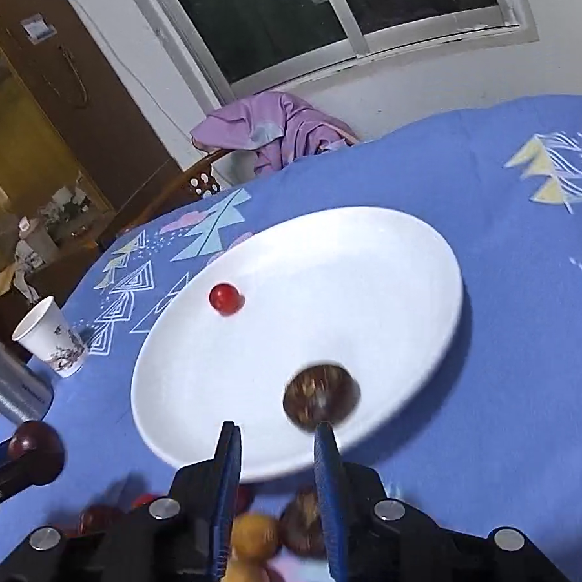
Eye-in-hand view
Taking the white plate at column 356, row 288 as reference, the cherry tomato at column 223, row 297 appears on the left side in the photo.
the depth move for the cherry tomato at column 223, row 297 to reach the dark brown fruit at column 320, row 393, relative to the camera, is closer
Moving the dark brown fruit at column 320, row 393 over to the cherry tomato at column 223, row 297 requires a horizontal shift in the frame to the left.
Vertical direction in the photo, the dark brown fruit at column 320, row 393 to the cherry tomato at column 223, row 297: up.
Toward the white plate at column 356, row 288, the dark brown fruit at column 320, row 393 must move in the image in this vertical direction: up.
